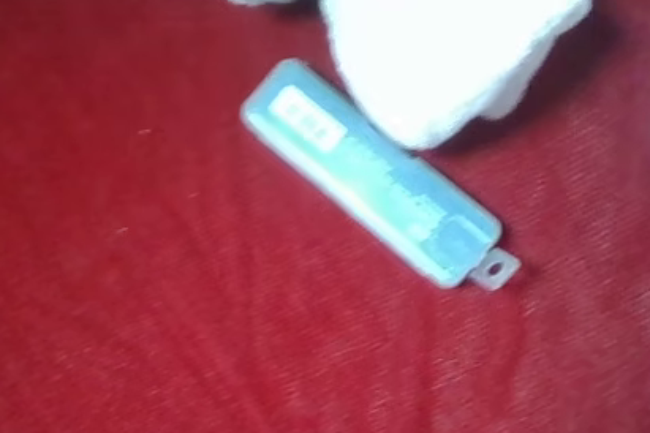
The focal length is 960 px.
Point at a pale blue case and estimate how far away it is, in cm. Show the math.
Location: (372, 176)
Opposite edges: (263, 82), (505, 285)
Span in the image = √((505 − 263)² + (285 − 82)²) = 316 px
Actual span ≈ 14.3 cm
Depth = focal length × actual span ÷ span in the image = 960 × 14.3 ÷ 316 = 43.4 cm
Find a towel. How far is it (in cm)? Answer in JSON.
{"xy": [443, 18], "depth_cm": 37.2}
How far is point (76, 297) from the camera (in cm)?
45.5
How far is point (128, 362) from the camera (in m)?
0.45
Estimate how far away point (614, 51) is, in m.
0.42
